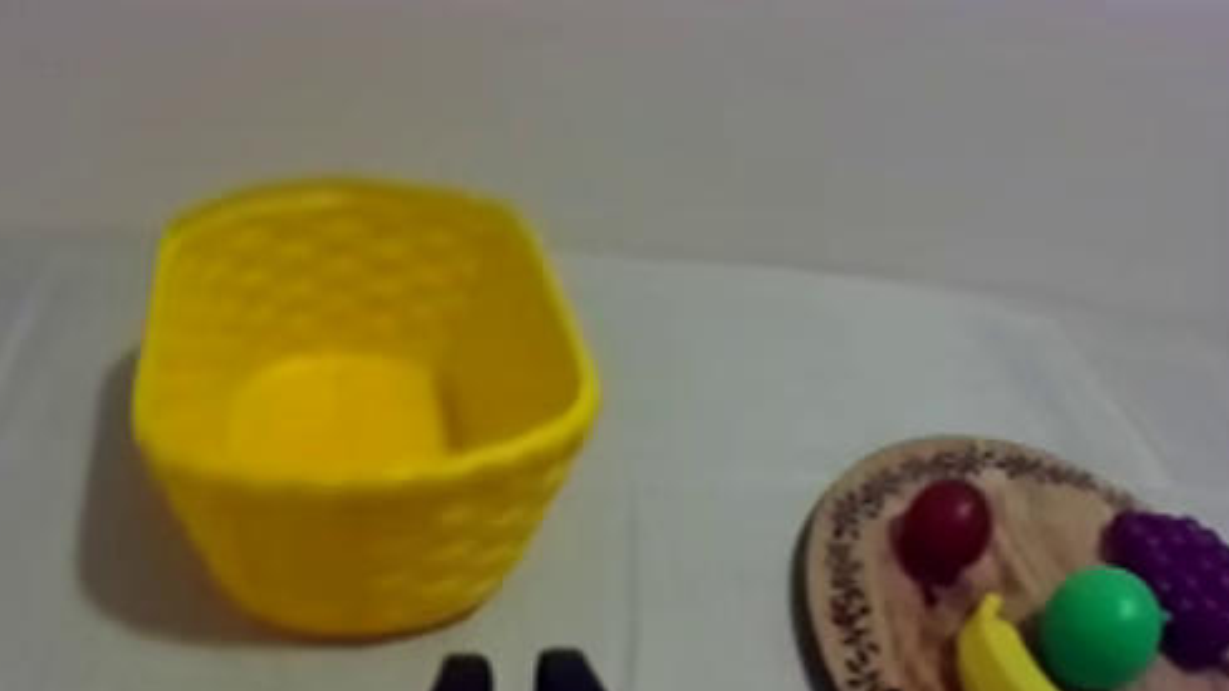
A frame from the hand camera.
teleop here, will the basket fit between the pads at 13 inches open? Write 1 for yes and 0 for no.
1

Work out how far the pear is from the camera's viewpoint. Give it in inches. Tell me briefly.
Relative to the camera, the pear sits at a depth of 16.4 inches.

